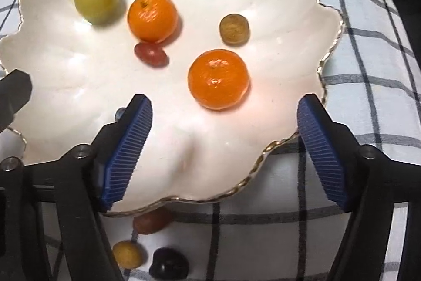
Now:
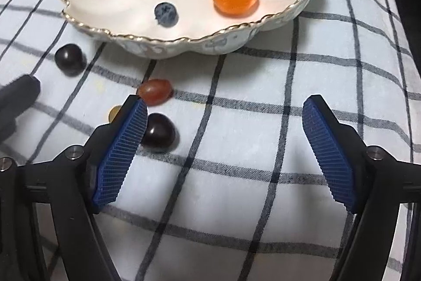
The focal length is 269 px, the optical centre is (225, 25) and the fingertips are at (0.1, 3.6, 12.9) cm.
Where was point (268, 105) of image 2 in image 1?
[282, 214]
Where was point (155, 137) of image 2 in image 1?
[168, 275]
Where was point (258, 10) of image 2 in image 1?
[251, 95]
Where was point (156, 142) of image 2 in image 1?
[170, 278]
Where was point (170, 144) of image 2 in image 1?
[184, 275]
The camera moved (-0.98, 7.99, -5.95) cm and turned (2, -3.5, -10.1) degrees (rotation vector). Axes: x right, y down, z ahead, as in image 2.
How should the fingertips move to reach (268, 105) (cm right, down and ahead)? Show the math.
Same point in image 1: (282, 214)
Lens distortion: too large to triangulate
Depth by eye ≈ 20.5 cm
Right of the camera ≈ 3.4 cm
Down from the camera ≈ 6.4 cm
From the fingertips = (right, down, depth) − fingertips = (3.4, 6.4, 20.5) − (0.1, 3.6, 12.9) = (3.3, 2.8, 7.6) cm
If I closed now, would that point be between the fingertips? no
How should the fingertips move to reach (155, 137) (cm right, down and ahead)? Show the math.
Same point in image 1: (168, 275)
Lens distortion: too large to triangulate
Depth by eye ≈ 17.0 cm
Right of the camera ≈ -4.8 cm
Down from the camera ≈ 7.8 cm
From the fingertips = (right, down, depth) − fingertips = (-4.8, 7.8, 17.0) − (0.1, 3.6, 12.9) = (-4.9, 4.2, 4.1) cm
If I closed now, would that point be between the fingertips? no
